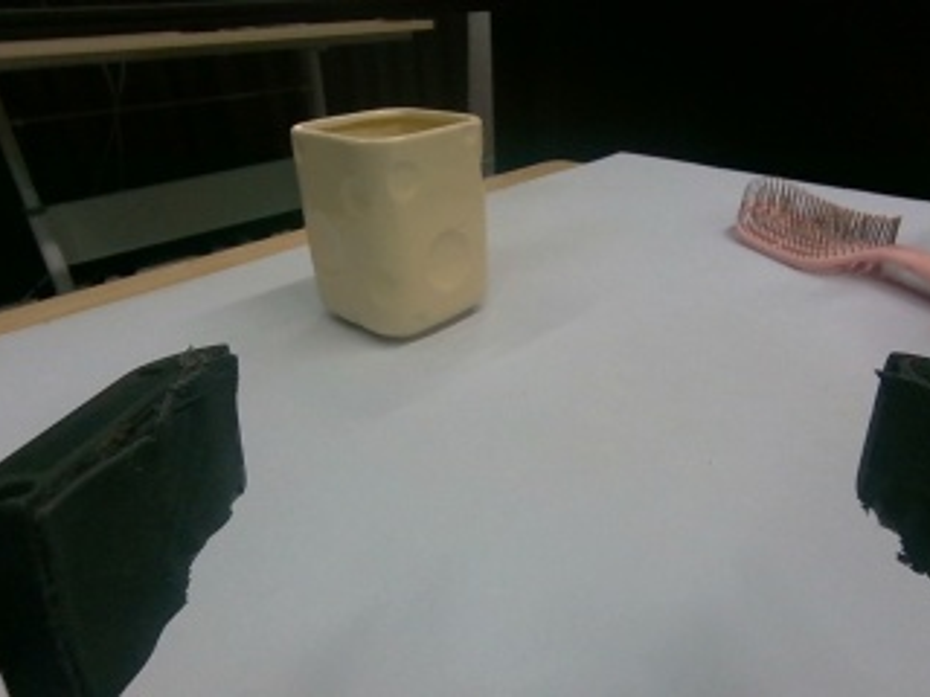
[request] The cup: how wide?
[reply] 9.8 cm
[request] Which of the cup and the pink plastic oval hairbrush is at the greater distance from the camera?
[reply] The pink plastic oval hairbrush
